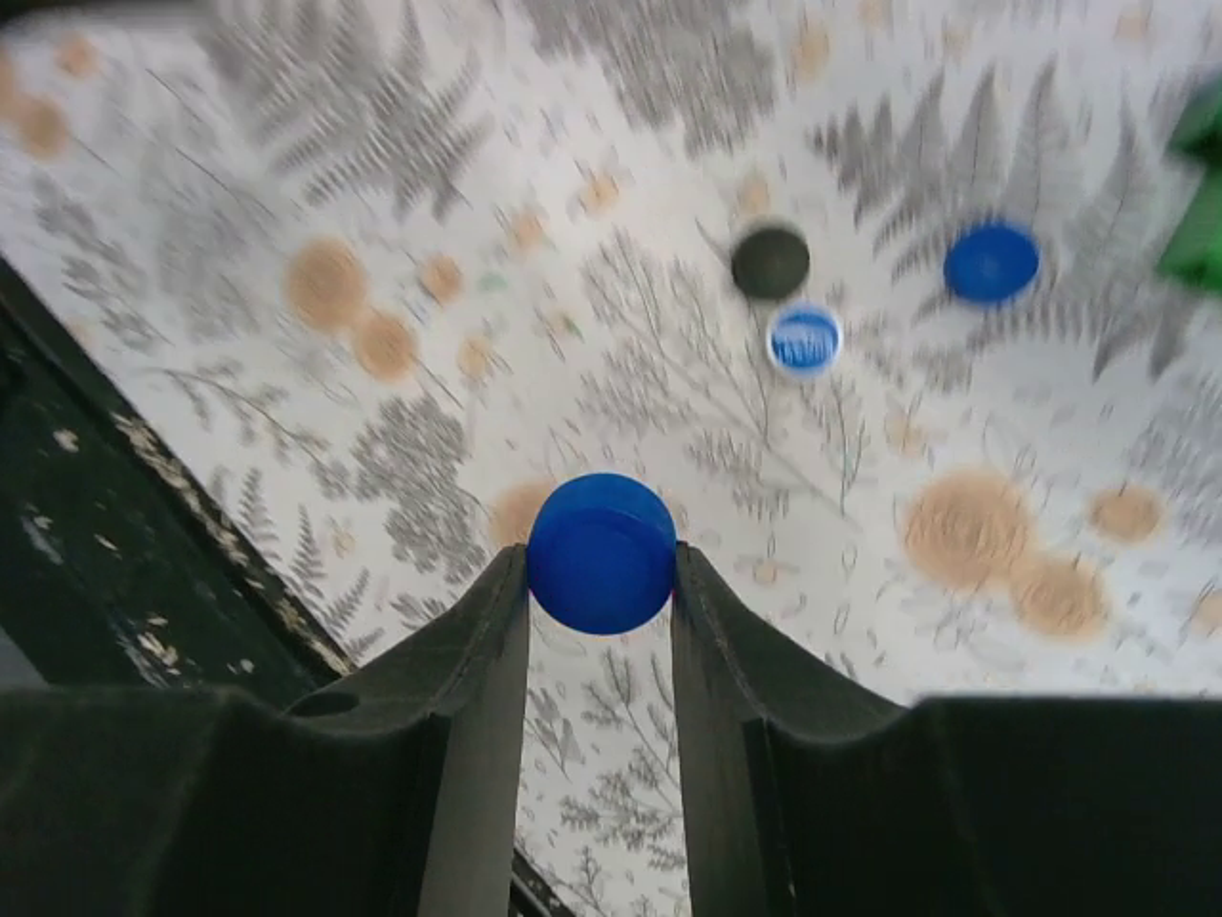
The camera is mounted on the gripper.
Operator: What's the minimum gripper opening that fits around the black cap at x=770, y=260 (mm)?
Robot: 29 millimeters
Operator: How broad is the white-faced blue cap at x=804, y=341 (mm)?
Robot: 27 millimeters
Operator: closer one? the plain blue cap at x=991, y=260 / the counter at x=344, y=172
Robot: the plain blue cap
